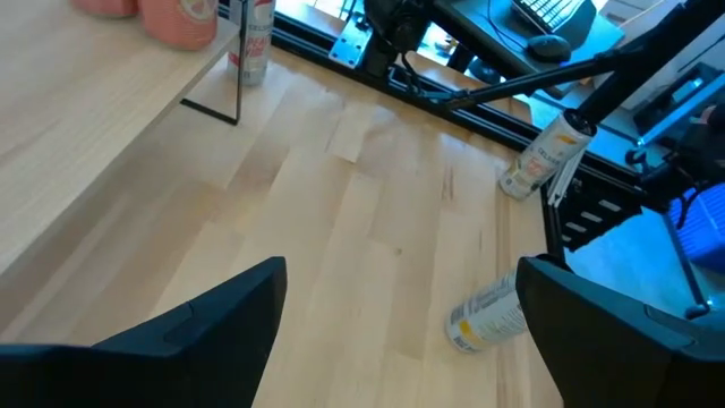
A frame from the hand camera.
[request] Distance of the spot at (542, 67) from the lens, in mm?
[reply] It's 784 mm away.
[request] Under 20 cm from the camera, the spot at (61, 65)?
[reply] no
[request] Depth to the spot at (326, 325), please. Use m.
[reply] About 0.399 m from the camera.
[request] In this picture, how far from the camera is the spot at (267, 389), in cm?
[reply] Around 34.7 cm.
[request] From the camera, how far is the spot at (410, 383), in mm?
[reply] About 393 mm from the camera.
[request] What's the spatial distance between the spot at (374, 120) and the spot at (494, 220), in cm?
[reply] The distance is about 25.2 cm.
